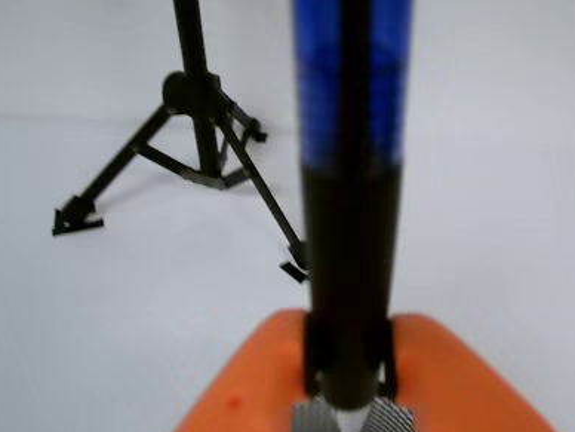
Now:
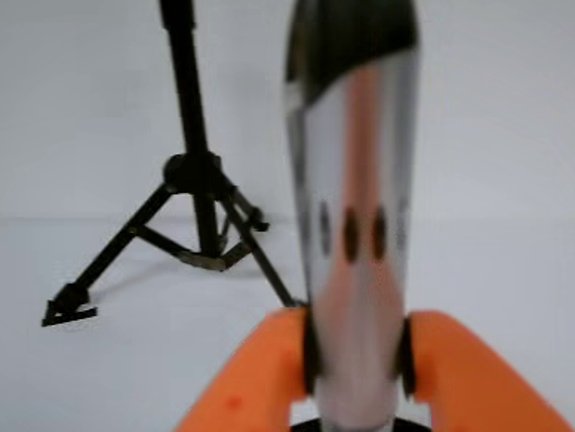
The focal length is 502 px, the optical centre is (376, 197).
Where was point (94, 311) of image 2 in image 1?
[100, 221]
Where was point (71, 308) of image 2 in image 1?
[79, 218]
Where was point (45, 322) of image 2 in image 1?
[54, 232]
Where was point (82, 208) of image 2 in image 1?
[77, 109]
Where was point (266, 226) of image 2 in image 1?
[263, 136]
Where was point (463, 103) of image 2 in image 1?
[473, 22]
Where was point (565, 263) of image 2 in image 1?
[554, 194]
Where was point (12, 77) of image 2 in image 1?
out of view
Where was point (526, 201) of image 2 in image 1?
[526, 126]
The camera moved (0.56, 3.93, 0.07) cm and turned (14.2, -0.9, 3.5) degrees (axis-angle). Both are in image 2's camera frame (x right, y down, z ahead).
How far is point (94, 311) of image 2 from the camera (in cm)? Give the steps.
Same point in image 1: (100, 221)
Lens distortion: small
Corrected for the turn = (100, 221) rotated by (-14.2, 0.9, -3.5) degrees = (103, 367)
Disparity in y = 367 - 311 = 56 px
Pixels from centre = 367 - 197 = 170 px
Depth = (focal length * move down - pixels from centre * move ahead) / disparity = (502 * 3.93 - 170 * 0.07) / 56 = (1972.86 - 11.9) / 56 = 1960.96 / 56 = 35.0 cm
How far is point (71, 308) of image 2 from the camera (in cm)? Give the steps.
Same point in image 1: (79, 218)
Lens distortion: small
Corrected for the turn = (79, 218) rotated by (-14.2, 0.9, -3.5) degrees = (82, 365)
Disparity in y = 365 - 308 = 57 px
Pixels from centre = 365 - 197 = 168 px
Depth = (focal length * move down - pixels from centre * move ahead) / disparity = (502 * 3.93 - 168 * 0.07) / 57 = (1972.86 - 11.76) / 57 = 1961.1 / 57 = 34.4 cm
